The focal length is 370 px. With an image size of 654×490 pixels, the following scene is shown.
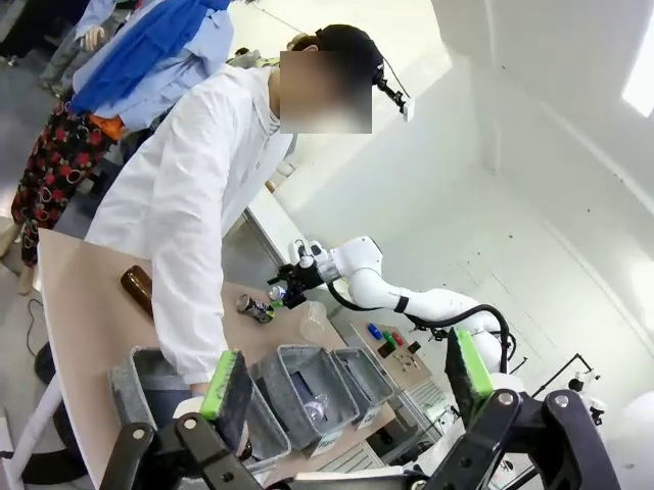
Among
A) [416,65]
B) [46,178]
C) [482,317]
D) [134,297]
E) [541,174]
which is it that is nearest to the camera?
[134,297]

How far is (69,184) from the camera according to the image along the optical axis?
1.14 meters

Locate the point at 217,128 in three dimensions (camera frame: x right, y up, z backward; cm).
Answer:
(-20.4, 22.8, -64.3)

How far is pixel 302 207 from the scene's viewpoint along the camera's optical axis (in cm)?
240.2

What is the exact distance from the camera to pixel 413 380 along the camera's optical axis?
2.45m

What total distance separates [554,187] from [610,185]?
0.70 meters

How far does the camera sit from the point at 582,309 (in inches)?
114.24

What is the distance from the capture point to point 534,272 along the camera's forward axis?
317.2 centimetres

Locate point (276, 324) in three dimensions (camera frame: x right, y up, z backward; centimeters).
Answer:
(-15.5, -22.5, -111.8)

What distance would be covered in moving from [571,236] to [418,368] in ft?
6.57

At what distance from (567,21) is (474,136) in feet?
5.37

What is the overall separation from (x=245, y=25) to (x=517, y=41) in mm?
2131

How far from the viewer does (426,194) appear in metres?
3.44

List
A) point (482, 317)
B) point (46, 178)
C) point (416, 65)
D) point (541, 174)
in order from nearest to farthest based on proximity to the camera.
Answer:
point (482, 317) → point (46, 178) → point (416, 65) → point (541, 174)

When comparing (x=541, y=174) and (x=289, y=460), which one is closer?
(x=289, y=460)

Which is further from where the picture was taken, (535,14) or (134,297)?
(535,14)

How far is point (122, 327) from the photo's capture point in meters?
0.60

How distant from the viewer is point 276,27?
2529 millimetres

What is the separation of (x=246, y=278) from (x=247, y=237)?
0.890 feet

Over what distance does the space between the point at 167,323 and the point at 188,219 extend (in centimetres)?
16.2

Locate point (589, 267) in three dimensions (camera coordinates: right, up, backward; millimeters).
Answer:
(2526, -165, -2948)

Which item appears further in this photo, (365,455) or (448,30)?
(448,30)

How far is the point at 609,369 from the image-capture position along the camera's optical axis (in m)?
2.67
